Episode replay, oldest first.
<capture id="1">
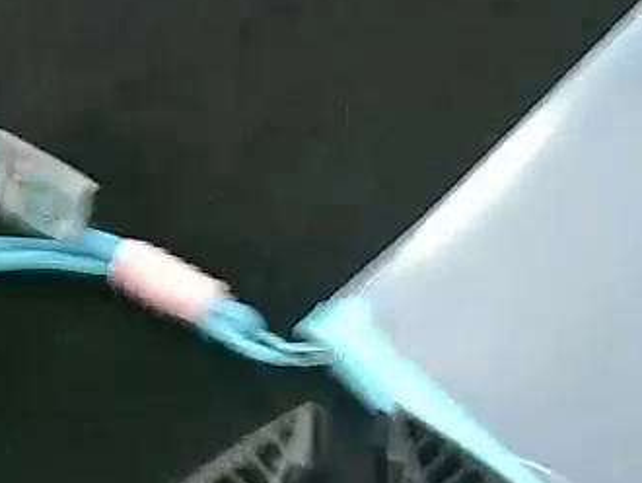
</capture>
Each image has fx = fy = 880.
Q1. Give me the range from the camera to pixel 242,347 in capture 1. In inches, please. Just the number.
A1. 10

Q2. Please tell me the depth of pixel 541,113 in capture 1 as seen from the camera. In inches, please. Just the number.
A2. 11

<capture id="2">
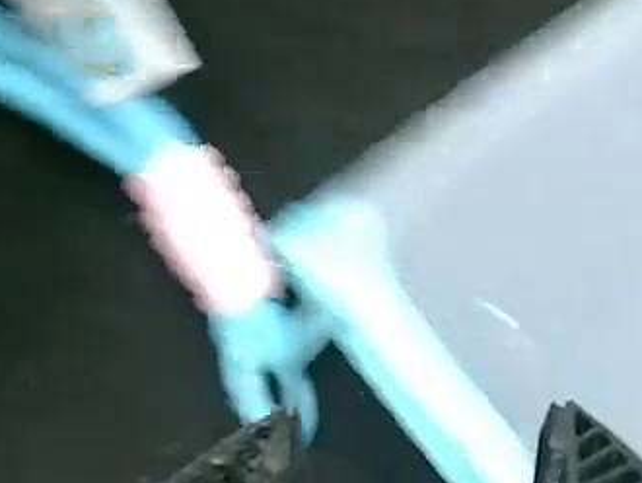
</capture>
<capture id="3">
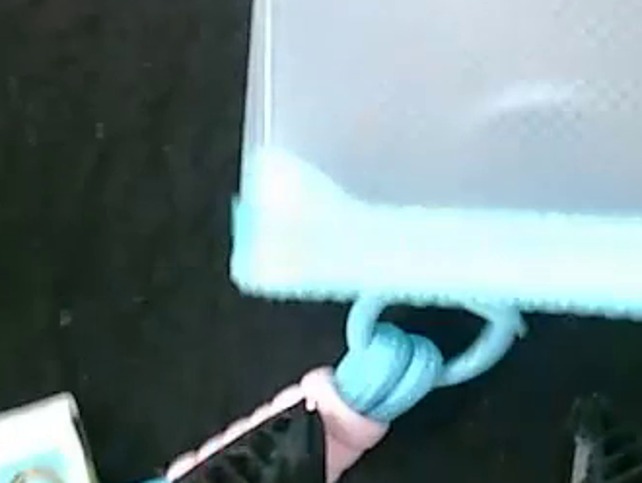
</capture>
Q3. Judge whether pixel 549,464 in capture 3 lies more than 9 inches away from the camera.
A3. no

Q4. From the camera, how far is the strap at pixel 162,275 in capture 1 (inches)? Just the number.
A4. 11

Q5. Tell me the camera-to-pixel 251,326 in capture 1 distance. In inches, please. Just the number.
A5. 10

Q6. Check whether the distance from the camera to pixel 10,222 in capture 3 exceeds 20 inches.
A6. no

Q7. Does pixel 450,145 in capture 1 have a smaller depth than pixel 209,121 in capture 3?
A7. no

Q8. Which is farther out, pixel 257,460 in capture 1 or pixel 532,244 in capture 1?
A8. pixel 532,244 in capture 1

